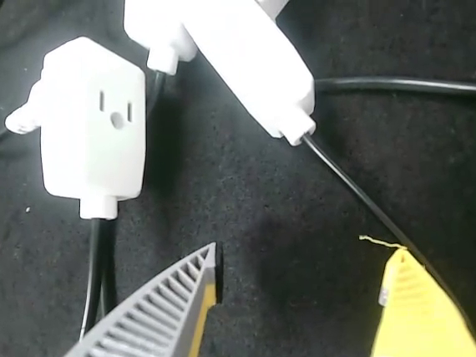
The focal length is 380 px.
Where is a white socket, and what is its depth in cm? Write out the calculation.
Pixel: (90, 125)
Endpoints: (49, 193), (131, 62)
Size in pixels = √((131 − 49)² + (193 − 62)²) = 155 px
Actual size ≈ 5.3 cm
Depth = focal length × actual size ÷ size in pixels = 380 × 5.3 ÷ 155 = 13.0 cm
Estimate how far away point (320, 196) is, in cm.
13.1
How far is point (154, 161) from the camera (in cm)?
15.0
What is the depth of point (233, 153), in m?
0.14
